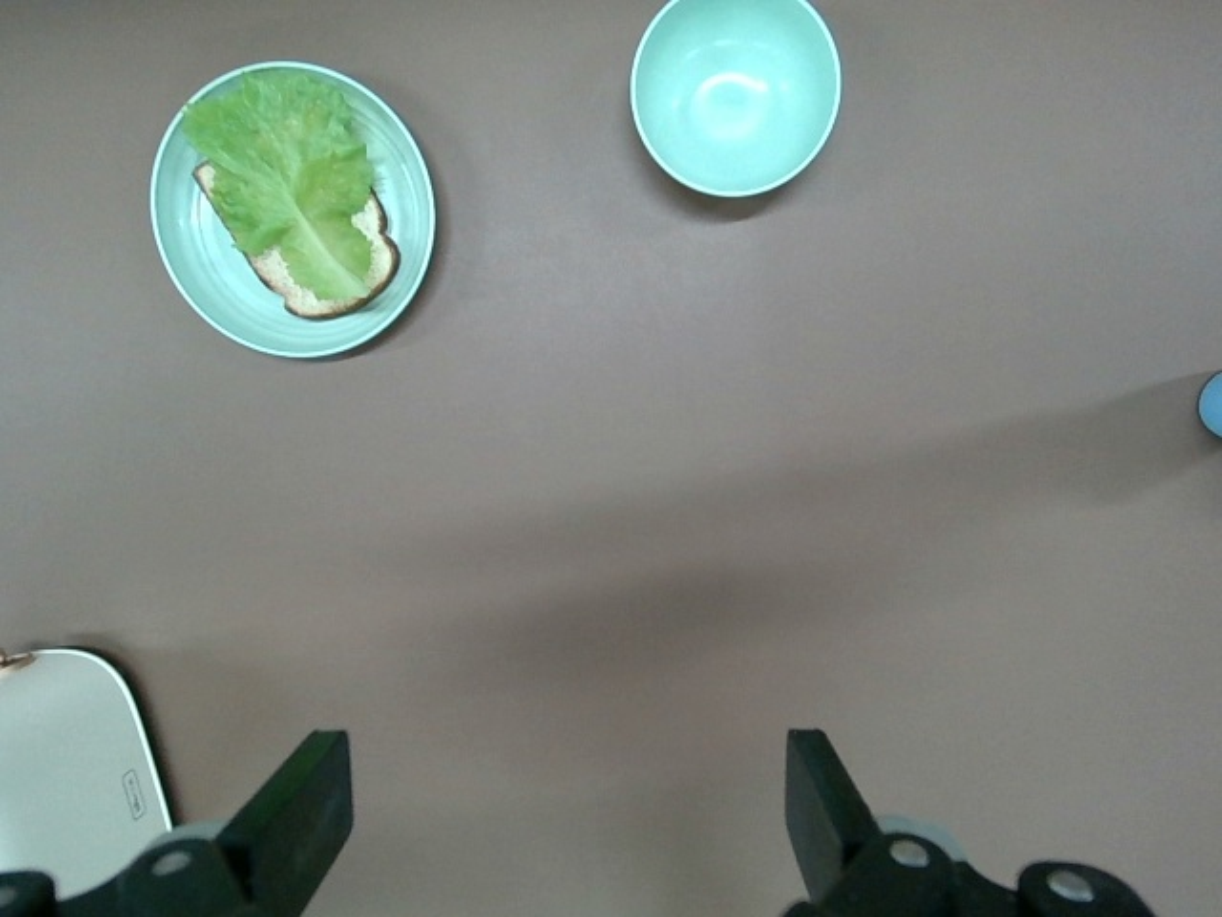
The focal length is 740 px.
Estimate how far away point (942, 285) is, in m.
0.540
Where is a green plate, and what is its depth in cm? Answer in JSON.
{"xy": [214, 277], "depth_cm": 53.4}
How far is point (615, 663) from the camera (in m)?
0.589
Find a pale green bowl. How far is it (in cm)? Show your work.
Pixel: (736, 77)
Endpoints: (631, 98), (839, 98)
Size in pixels = 839 - 631 = 208 px
Physical size ≈ 13.5 cm
Distance = focal length × physical size / size in pixels = 740 × 13.5 / 208 = 48.0 cm
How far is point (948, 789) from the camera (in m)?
0.605
